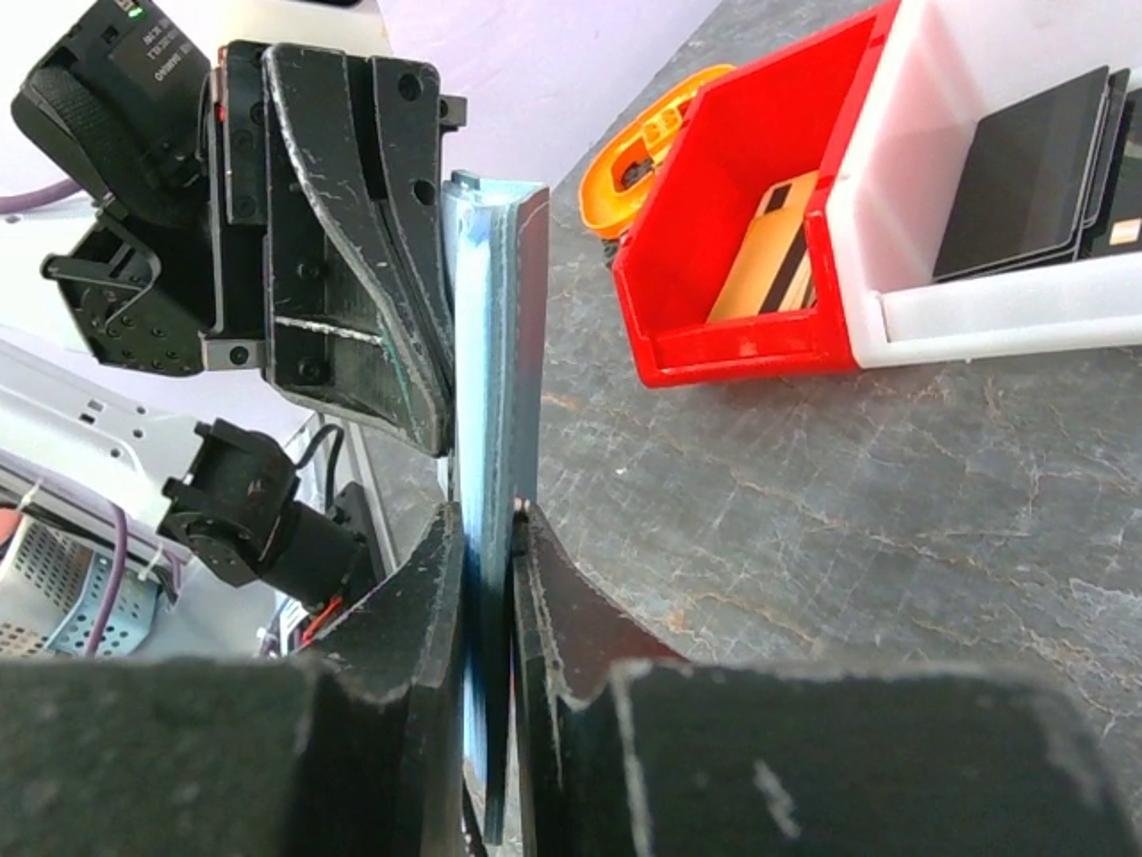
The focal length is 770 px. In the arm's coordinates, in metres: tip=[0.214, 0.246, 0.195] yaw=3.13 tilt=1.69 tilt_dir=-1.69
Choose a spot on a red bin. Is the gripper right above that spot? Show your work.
Red bin: at (693, 268)
Going straight down, the gripper lands at: (892, 814)
Error right in the picture ≈ 0.010 m, ignoring height (the point only appears left of the landing spot because of the viewpoint)
Error up in the picture ≈ 0.280 m
Picture right, in the arm's axes = (cos(yaw), sin(yaw)) = (cos(3.13), sin(3.13)) = (-1.000, 0.012)
Picture up, in the arm's axes = (-sin(yaw), cos(yaw)) = (-0.012, -1.000)
Move = error right × picture right + error up × picture up = 0.010 × (-1.000, 0.012) + 0.280 × (-0.012, -1.000) = (-0.013, -0.280) m
New position = tip + move = (0.214, 0.246) + (-0.013, -0.280) = (0.201, -0.034) m
Distance to move = √((-0.013)² + (-0.280)²) = 0.280 m
Lined up (within 0.02 m)? 0.280 ≥ 0.02, so no
